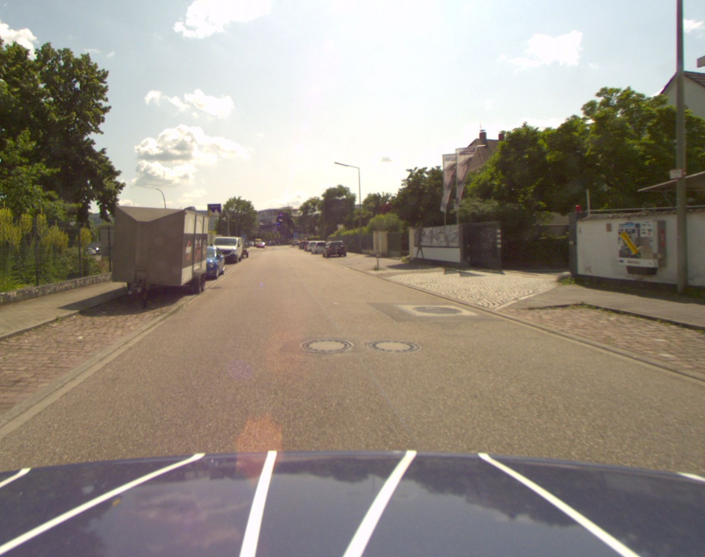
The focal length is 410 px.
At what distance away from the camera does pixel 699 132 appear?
2125 centimetres

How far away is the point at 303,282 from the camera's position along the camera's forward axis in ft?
54.5

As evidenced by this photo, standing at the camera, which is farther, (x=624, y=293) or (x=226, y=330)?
(x=624, y=293)

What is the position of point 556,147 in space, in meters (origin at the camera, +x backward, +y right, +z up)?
(-21.01, 9.13, 6.18)

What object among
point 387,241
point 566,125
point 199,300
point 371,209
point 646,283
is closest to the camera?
point 646,283

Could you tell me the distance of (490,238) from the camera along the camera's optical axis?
63.6 feet

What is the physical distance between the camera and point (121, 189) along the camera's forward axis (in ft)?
75.4

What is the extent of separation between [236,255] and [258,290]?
1546 cm

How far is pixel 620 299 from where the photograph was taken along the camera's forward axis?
1059 centimetres

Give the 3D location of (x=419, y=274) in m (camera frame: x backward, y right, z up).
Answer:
(-19.00, 2.66, 0.25)

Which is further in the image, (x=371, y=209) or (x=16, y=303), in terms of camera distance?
(x=371, y=209)

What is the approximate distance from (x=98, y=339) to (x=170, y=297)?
18.2 ft

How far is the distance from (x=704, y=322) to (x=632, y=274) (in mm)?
2969

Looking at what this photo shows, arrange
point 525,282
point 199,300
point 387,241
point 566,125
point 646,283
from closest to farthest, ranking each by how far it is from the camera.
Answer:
1. point 646,283
2. point 199,300
3. point 525,282
4. point 566,125
5. point 387,241

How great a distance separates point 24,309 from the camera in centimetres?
882

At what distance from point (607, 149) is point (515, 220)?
4.41 metres

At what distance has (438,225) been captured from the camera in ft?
81.7

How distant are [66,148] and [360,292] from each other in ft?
62.3

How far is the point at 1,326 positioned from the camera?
7.01 meters

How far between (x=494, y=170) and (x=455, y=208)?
4.98 m

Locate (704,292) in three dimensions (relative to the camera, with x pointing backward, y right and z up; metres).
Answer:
(-9.54, 6.59, -0.20)

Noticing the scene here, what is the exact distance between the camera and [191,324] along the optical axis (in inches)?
334

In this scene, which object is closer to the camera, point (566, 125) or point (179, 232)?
point (179, 232)
